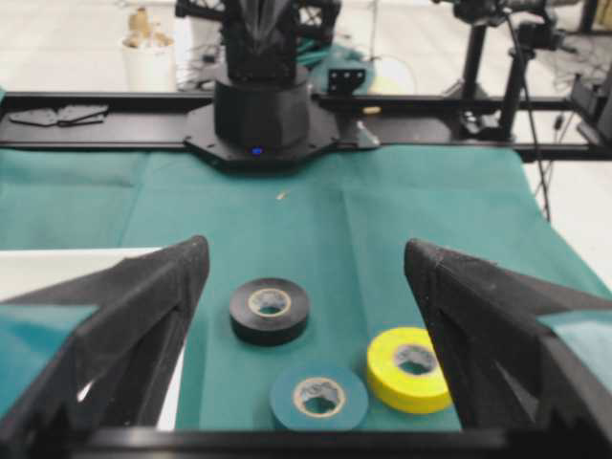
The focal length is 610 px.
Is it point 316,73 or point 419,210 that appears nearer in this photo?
point 419,210

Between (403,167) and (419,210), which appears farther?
(403,167)

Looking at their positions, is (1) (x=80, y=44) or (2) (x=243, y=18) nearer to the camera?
(2) (x=243, y=18)

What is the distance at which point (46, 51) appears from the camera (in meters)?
3.064

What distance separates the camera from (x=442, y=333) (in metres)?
0.145

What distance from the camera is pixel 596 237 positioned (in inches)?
28.37

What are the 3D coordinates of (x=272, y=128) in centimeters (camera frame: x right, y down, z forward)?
(-3.2, -12.2, 76.8)

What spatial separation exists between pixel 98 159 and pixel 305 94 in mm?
281

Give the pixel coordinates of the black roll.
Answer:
[270, 310]

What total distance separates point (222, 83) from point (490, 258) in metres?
0.380

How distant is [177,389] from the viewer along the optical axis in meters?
0.417

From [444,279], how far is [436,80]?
106.47 inches

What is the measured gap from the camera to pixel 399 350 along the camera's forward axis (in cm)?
49.0

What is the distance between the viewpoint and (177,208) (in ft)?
2.266

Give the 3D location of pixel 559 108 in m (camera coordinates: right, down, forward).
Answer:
(0.413, -0.184, 0.955)

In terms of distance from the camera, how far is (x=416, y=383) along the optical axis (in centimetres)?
45.7

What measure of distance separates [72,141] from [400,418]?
595 millimetres

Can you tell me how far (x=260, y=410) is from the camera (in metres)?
0.454
